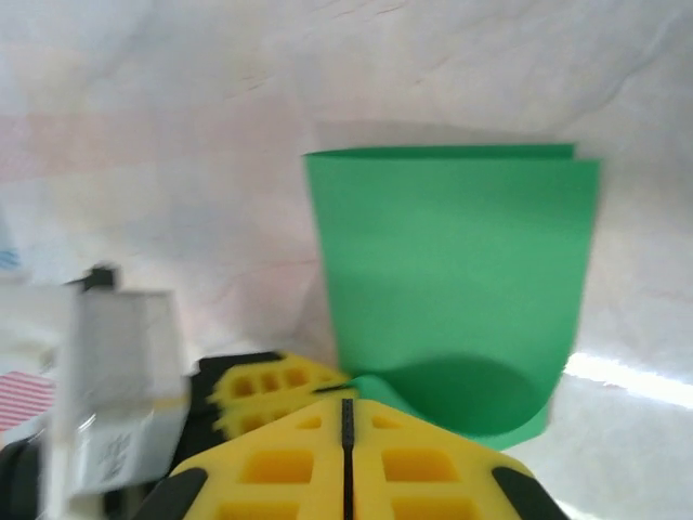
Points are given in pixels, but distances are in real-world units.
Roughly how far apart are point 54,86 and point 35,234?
0.222 m

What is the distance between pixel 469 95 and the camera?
0.129m

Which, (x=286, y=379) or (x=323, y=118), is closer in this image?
(x=323, y=118)

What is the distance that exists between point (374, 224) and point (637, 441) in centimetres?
11.0

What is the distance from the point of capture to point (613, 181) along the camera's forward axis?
0.367 feet

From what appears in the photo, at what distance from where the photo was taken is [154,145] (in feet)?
0.828

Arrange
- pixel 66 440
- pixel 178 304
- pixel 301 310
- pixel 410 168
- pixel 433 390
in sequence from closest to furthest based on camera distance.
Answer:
pixel 66 440 → pixel 410 168 → pixel 433 390 → pixel 301 310 → pixel 178 304

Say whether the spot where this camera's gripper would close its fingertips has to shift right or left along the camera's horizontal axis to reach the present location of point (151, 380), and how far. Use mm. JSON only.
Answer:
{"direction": "left", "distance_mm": 49}

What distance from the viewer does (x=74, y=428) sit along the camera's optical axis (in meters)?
0.101

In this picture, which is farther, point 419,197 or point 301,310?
point 301,310

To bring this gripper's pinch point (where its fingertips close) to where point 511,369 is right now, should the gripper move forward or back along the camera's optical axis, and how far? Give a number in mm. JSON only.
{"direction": "forward", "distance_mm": 54}

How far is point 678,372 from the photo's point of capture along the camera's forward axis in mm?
116

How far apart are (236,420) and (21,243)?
0.511 meters

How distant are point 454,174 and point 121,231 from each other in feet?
0.886

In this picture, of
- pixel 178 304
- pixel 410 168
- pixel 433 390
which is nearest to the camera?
pixel 410 168

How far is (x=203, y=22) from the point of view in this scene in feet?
0.635

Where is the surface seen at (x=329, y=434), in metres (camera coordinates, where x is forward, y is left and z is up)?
(0.073, 0.002, -0.030)

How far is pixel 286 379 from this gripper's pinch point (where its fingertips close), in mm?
99

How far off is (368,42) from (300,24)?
0.033 m

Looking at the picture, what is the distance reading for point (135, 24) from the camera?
227mm

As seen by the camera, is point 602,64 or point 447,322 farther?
point 447,322

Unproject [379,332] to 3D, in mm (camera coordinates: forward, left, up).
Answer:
(181, -16, -30)

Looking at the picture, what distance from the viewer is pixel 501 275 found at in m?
0.139

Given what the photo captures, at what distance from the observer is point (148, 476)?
131 millimetres

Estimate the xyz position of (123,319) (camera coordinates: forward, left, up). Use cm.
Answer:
(11.2, 5.8, -1.5)

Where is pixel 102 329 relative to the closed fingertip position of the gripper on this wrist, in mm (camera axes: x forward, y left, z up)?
(15, 63, 18)

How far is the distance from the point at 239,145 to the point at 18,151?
0.351 metres
